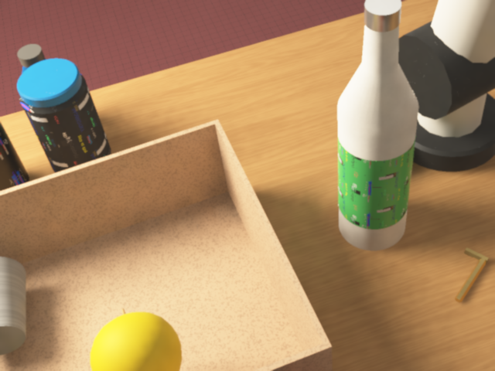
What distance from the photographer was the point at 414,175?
83.8cm

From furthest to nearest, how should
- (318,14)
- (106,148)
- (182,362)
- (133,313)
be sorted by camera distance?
(318,14)
(106,148)
(182,362)
(133,313)

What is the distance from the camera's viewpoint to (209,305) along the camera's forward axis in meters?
0.747

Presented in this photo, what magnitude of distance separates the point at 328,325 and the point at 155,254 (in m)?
0.217

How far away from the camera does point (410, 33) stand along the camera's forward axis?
2.469ft

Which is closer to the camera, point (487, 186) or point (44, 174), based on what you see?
point (487, 186)

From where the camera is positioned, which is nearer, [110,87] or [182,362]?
[182,362]

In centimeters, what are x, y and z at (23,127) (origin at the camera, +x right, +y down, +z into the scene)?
(-31.4, -8.1, 96.9)

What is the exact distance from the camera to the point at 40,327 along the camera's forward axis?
75.2 centimetres

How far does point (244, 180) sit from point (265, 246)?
0.232 feet

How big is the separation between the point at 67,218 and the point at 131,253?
0.083 metres

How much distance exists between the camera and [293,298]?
64.6 cm

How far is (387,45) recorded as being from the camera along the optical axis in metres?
0.585

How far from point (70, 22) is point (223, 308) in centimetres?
168.3

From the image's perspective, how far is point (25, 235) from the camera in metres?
0.780

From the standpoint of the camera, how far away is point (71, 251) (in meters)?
0.814

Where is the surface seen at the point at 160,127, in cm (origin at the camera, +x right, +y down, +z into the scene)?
(-11.9, -8.0, 94.0)
